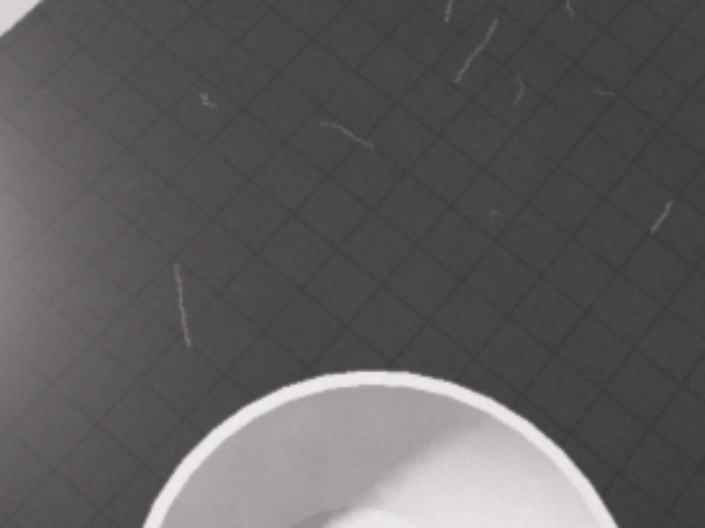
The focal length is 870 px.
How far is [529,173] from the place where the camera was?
269 mm

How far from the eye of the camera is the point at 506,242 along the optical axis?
0.259 m

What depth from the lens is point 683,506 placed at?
0.777 feet

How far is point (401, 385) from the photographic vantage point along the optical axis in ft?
0.639

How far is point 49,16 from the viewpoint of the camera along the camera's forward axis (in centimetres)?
26.3

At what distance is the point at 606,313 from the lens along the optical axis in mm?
255

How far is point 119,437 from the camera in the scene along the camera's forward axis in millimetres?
218

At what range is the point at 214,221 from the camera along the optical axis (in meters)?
0.246
